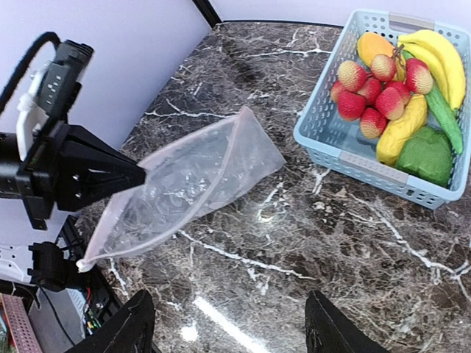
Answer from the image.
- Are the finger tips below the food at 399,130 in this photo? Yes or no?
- Yes
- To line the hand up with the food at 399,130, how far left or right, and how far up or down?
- 212 millimeters to the right and 27 millimeters up
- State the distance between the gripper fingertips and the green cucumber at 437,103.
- ~343 millimeters
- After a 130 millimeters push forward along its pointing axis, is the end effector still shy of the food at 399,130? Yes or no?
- Yes
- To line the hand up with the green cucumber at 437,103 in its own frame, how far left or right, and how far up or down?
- 272 millimeters to the right and 70 millimeters up
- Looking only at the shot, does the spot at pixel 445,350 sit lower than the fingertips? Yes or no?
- Yes
